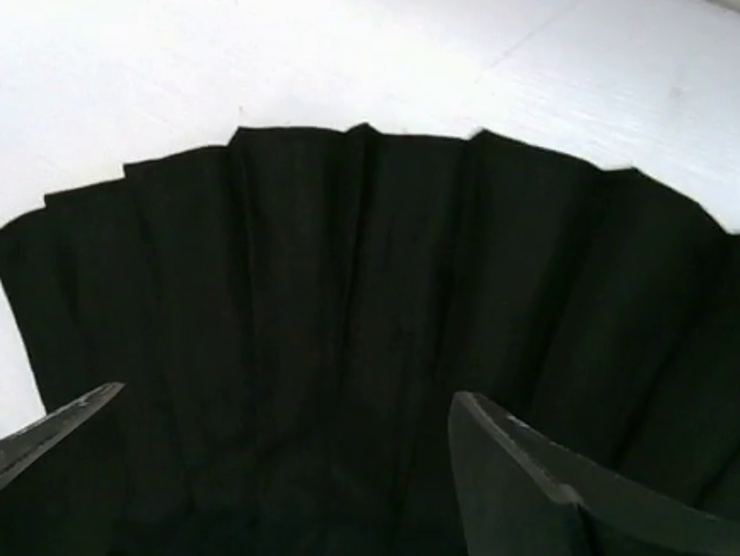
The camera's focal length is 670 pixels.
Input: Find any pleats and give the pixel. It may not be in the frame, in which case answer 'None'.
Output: [420, 292]
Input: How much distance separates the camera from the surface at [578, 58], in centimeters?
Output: Estimated at 46.0 cm.
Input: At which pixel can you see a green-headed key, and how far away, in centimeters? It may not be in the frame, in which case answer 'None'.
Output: None
